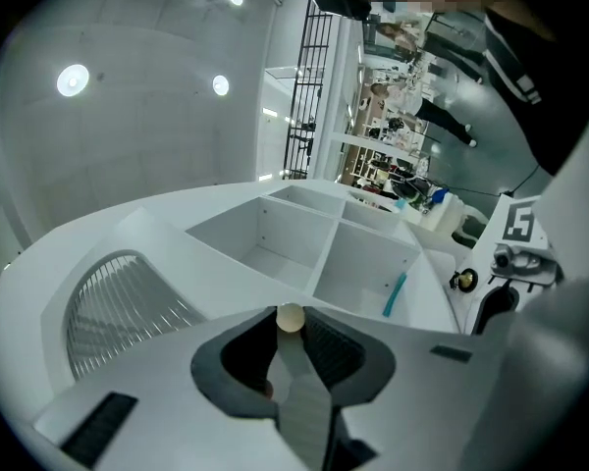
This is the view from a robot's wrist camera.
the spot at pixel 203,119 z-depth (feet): 11
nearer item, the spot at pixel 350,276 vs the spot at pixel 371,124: spot at pixel 350,276
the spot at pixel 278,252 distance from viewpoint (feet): 2
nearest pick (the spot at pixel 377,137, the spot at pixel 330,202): spot at pixel 330,202
